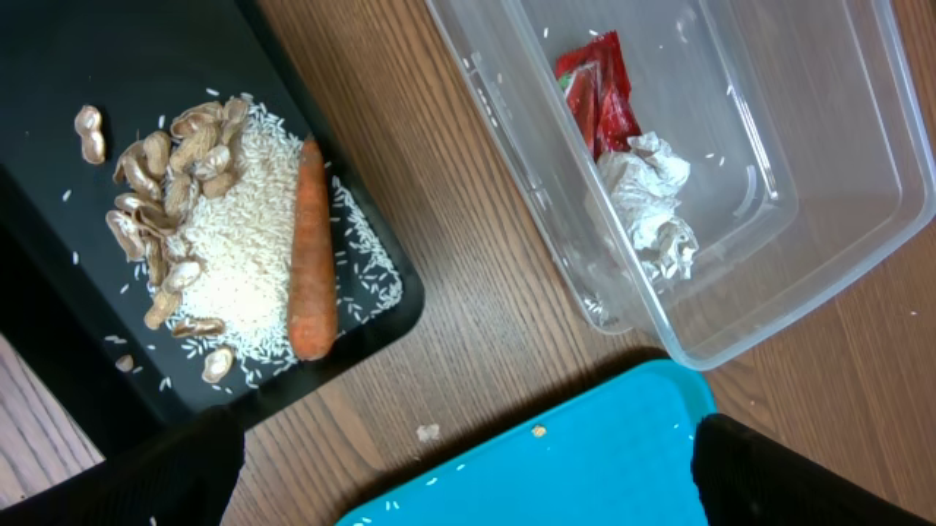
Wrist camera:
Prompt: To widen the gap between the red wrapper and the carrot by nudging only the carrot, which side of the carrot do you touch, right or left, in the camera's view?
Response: Right

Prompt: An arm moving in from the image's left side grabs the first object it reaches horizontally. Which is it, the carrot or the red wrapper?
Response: The carrot

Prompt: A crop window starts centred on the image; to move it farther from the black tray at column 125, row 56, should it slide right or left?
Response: Right

